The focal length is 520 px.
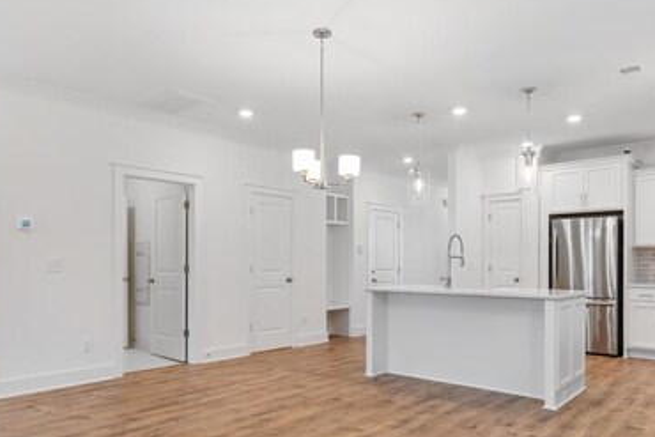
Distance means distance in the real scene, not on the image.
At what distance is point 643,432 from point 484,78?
3.05m

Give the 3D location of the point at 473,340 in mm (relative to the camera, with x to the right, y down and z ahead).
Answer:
(1362, 1139, 4705)

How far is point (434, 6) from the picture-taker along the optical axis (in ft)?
10.9

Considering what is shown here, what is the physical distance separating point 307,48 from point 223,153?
2.81 meters

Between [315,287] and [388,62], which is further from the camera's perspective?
[315,287]

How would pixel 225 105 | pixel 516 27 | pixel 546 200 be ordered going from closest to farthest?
1. pixel 516 27
2. pixel 225 105
3. pixel 546 200

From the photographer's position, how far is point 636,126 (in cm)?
609

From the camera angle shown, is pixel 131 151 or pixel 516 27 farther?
pixel 131 151

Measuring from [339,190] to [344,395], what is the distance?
435 cm

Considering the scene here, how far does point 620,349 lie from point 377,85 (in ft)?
14.5

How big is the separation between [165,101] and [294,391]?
10.3 ft

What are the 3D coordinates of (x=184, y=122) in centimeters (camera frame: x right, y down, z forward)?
(-160, -107, 604)

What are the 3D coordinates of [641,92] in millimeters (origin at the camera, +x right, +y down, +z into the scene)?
(2989, -1184, 4897)

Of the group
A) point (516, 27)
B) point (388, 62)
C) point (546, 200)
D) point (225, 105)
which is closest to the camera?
point (516, 27)

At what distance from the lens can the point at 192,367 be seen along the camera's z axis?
19.3 feet

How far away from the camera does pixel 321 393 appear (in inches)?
180

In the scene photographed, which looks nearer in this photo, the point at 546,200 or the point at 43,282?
the point at 43,282

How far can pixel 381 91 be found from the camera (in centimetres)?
497

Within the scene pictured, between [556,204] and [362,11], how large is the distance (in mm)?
4631

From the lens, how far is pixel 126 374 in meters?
5.54

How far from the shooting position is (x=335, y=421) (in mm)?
3739

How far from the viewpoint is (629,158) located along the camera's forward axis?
6358 millimetres

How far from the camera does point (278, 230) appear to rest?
23.5 ft
